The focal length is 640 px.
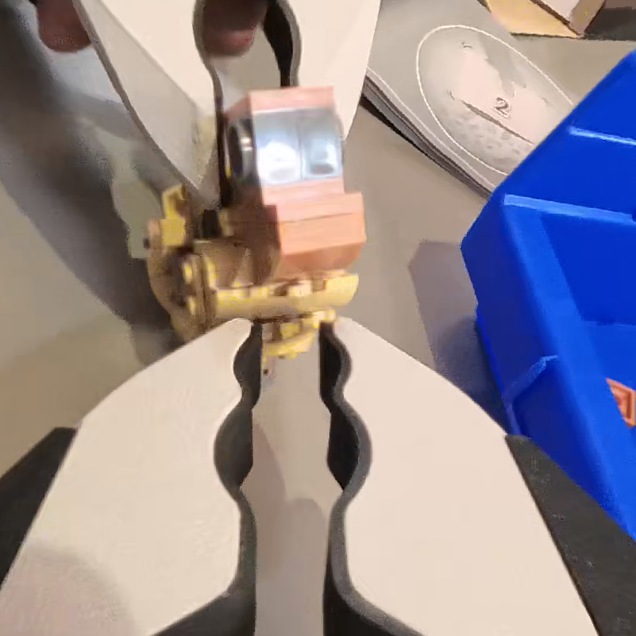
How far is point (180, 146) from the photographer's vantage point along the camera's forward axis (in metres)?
0.138

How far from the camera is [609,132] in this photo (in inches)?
7.85

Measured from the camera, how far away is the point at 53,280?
0.201m

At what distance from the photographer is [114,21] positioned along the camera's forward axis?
13.4 centimetres

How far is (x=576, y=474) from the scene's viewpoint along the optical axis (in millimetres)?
165

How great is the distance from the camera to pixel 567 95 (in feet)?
1.231
